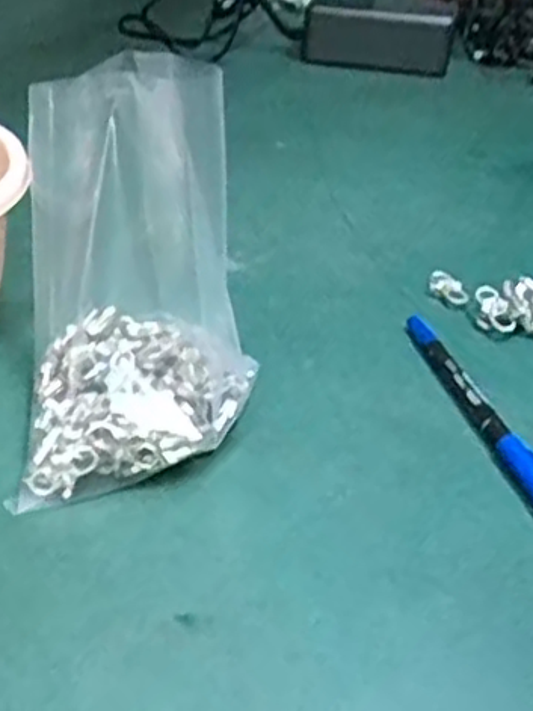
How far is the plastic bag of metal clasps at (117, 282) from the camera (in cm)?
37.5
